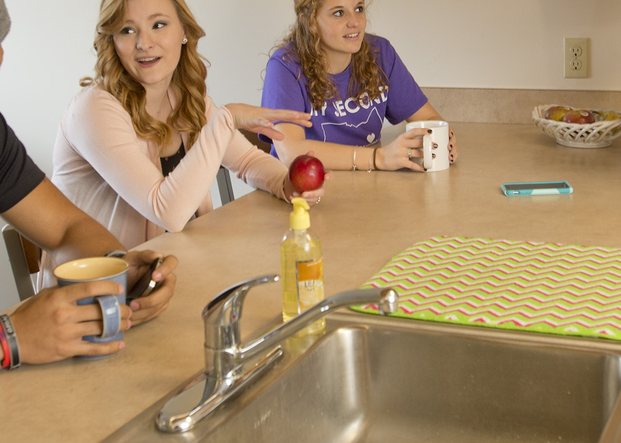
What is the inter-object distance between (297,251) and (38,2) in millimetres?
2561

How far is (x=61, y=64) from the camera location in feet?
11.6

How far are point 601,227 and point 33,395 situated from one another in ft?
3.46

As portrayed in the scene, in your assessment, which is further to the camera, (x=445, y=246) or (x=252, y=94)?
(x=252, y=94)

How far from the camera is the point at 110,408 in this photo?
112 cm

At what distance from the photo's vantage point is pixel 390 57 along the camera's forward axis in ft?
8.65

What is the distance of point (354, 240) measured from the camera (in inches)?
67.2

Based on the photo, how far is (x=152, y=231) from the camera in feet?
7.09

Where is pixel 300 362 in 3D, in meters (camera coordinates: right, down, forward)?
(-0.01, 0.18, 1.22)

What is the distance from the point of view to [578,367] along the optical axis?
3.91 feet

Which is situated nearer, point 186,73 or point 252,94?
point 186,73

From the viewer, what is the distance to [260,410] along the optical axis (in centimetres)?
113

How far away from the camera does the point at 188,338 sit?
131cm

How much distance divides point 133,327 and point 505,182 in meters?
1.03

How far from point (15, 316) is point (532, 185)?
3.80ft

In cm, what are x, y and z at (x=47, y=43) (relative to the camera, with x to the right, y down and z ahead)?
(-100, -68, 353)

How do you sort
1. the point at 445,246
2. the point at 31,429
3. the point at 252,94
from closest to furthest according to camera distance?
the point at 31,429, the point at 445,246, the point at 252,94

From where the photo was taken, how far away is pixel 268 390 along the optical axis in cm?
115

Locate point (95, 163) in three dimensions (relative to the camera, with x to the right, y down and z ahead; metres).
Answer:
(-0.45, -0.12, 1.97)

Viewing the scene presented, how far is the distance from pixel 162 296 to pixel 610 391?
2.07ft

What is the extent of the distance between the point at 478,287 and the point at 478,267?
10cm

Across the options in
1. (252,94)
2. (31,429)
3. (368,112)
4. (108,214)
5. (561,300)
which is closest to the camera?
(31,429)

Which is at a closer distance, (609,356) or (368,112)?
(609,356)
